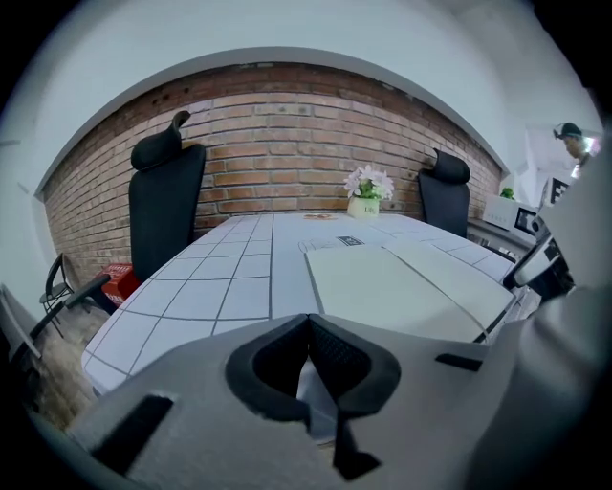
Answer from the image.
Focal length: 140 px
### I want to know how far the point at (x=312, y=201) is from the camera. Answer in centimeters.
About 64.0 centimeters

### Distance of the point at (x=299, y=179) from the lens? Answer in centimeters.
About 59.6 centimeters

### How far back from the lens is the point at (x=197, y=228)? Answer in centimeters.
About 58.6 centimeters

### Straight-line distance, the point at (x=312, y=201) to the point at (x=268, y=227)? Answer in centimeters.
About 30.9 centimeters

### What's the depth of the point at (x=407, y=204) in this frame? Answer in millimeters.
About 728 millimeters

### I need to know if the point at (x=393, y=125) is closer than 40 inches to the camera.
Yes

